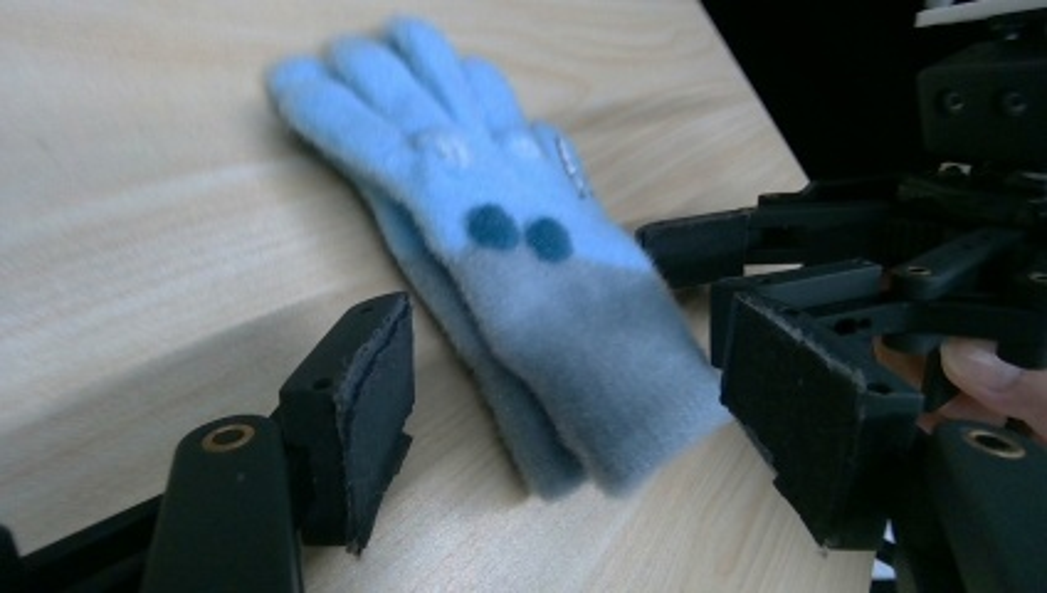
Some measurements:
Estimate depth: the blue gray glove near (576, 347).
around 12.6 cm
